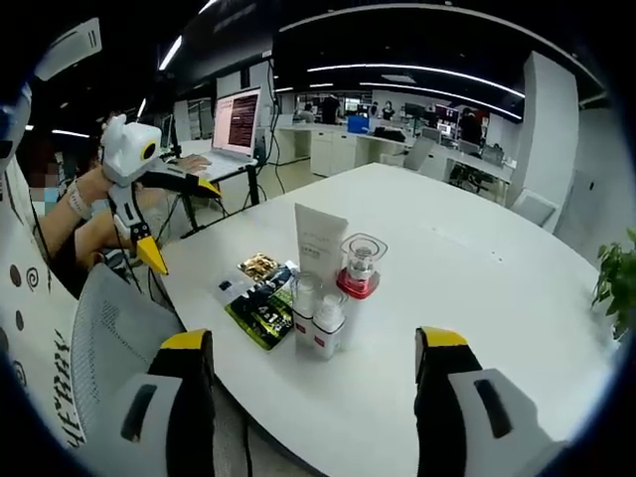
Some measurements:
Give me the range from the camera to pixel (266, 190). Answer in cm. Answer in a sentence.
It's 265.8 cm away.

how far away is pixel (282, 355) from pixel (240, 359)
Answer in cm. Answer in a sentence.
My estimate is 5.9 cm.

Distance of pixel (240, 359) from the lens in cm? Answer in a sentence.
Its depth is about 24.2 cm.

Give the depth of pixel (289, 143) relative to the camera. Answer in cm. Answer in a sentence.
Pixel (289, 143) sits about 344.9 cm away.

hey which is further back, pixel (368, 324) or pixel (286, 392)
Answer in a sentence.
Pixel (368, 324) is further away.

How far into the scene is pixel (216, 321), counting from the camera in cm? Tell me briefly.
Somewhere near 29.1 cm.

Estimate the distance that separates pixel (286, 392) and pixel (289, 143). Answer in cm. Tell me briefly.
About 377.1 cm.

Guess how far pixel (282, 355) is from the lens. Answer in cm. Answer in a sentence.
The depth is 25.4 cm.

